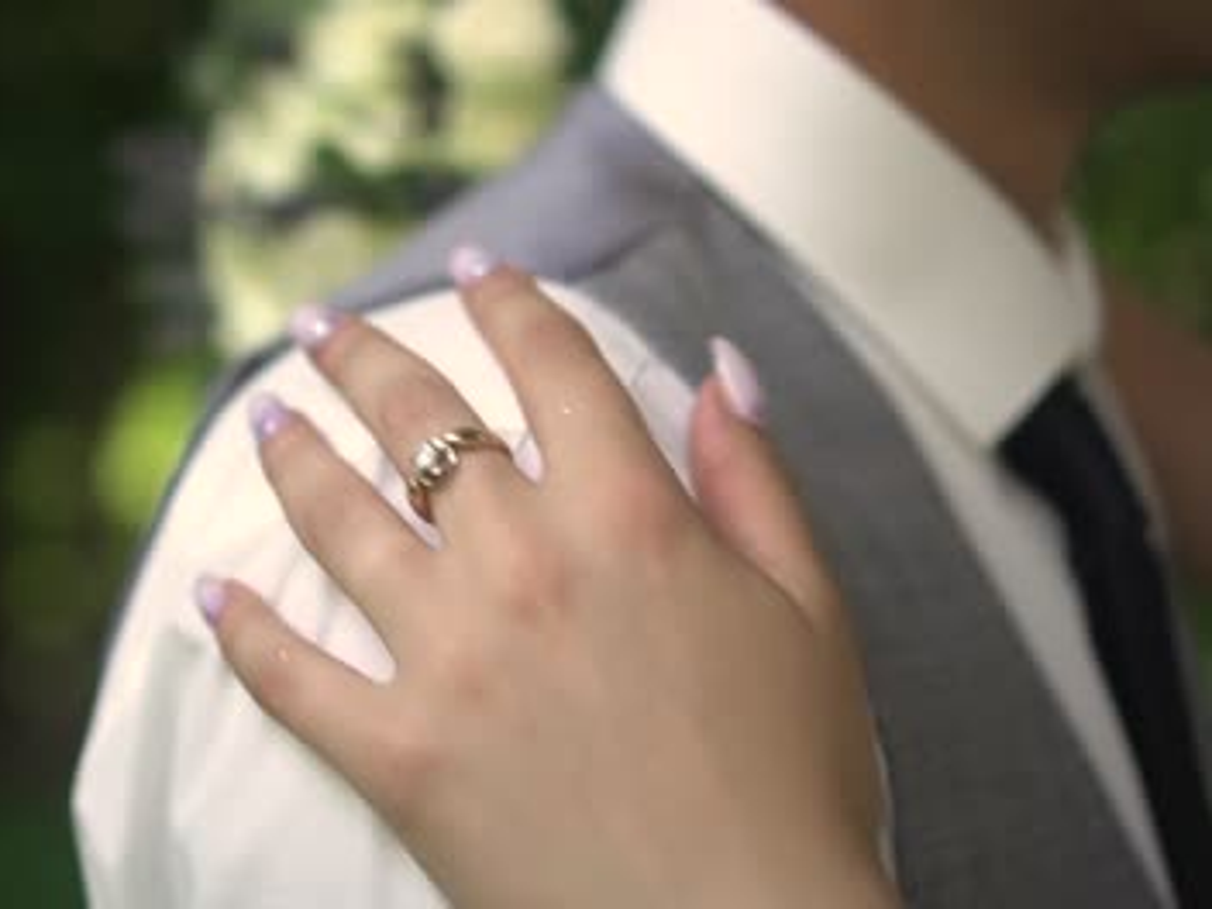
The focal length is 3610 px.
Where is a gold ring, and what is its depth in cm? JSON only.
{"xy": [445, 463], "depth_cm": 66.9}
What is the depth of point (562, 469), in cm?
66.1
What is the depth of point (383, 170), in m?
0.90
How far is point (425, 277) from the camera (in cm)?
73.8
